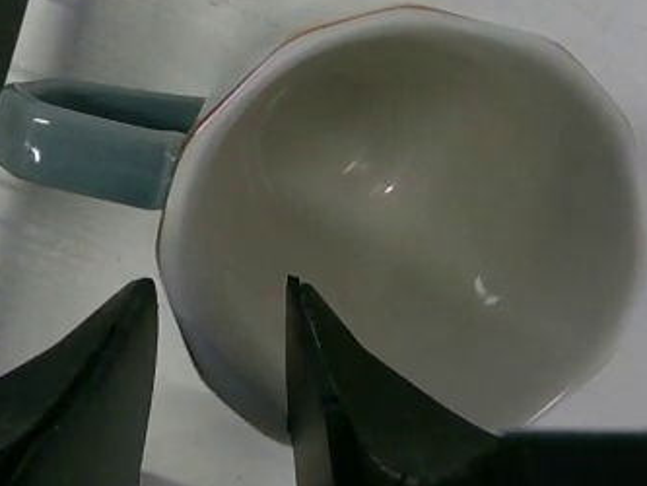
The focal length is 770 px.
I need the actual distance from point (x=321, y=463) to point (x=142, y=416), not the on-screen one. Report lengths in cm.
About 6 cm.
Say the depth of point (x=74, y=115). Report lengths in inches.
5 in or so.
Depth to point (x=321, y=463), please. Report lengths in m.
Maybe 0.08 m.
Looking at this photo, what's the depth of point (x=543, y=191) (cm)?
I'd estimate 15 cm.
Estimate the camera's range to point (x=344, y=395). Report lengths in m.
Roughly 0.09 m.
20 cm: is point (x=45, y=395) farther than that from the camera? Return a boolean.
false
